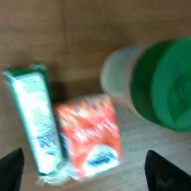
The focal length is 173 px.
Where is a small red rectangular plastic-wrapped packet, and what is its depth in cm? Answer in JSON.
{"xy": [88, 135], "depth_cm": 15.3}
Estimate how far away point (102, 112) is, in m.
0.159
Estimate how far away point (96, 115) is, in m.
0.156
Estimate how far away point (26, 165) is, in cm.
17.6
